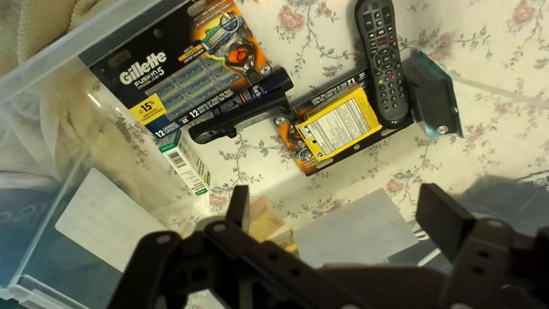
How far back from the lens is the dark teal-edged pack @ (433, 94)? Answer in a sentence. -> Measured from the camera, the dark teal-edged pack @ (433, 94) is 41.0cm away.
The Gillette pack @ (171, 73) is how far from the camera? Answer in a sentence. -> The Gillette pack @ (171, 73) has a depth from the camera of 41.9cm.
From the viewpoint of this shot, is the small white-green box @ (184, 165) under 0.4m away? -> Nope.
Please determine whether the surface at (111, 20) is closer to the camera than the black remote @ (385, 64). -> Yep.
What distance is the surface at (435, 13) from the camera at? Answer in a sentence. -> In this image, the depth of the surface at (435, 13) is roughly 43.3cm.
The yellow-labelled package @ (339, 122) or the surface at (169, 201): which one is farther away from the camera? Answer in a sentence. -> Between the yellow-labelled package @ (339, 122) and the surface at (169, 201), the one lying at greater depth is the surface at (169, 201).
